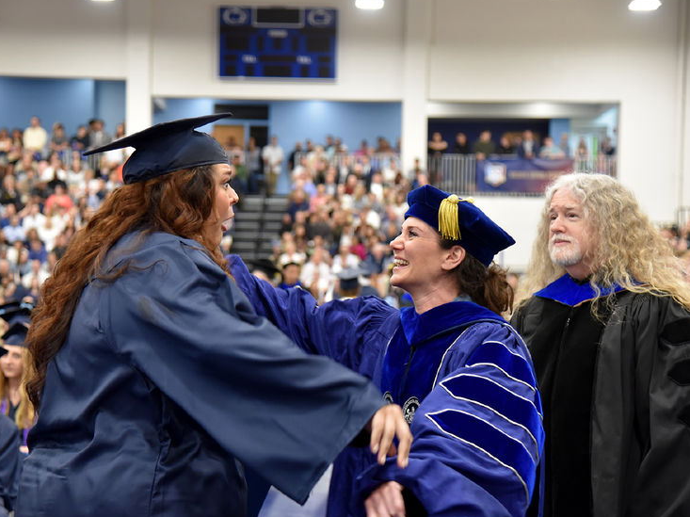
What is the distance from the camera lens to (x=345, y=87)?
2333 cm

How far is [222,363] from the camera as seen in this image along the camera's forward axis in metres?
2.29

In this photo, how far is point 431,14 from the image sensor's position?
23.2 metres

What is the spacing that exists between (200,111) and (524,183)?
1235 centimetres

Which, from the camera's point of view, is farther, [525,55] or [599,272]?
[525,55]

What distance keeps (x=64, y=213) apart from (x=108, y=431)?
59.5 ft

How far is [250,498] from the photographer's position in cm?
343

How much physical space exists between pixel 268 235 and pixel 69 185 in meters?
4.74

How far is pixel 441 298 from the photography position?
130 inches

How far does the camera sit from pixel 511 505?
2.58 m

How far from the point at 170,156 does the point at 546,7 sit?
22.0m

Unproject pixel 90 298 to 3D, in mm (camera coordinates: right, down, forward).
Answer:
(-678, 105, 2473)

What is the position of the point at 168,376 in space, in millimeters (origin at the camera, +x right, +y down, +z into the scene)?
(-441, 293, 2309)

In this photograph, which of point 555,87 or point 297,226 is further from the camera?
point 555,87

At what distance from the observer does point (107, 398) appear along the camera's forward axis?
239cm

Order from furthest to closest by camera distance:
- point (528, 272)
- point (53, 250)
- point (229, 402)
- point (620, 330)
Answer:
point (53, 250)
point (528, 272)
point (620, 330)
point (229, 402)

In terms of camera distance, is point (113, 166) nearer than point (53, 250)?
No

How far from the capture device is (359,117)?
1197 inches

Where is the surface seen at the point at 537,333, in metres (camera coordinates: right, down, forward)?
(0.86, 0.34, 4.14)

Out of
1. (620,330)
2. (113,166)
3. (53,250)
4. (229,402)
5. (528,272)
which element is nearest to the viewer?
(229,402)

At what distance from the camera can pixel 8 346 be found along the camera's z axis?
7205mm

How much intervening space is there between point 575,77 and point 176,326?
72.9ft

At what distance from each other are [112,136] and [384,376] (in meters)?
23.0
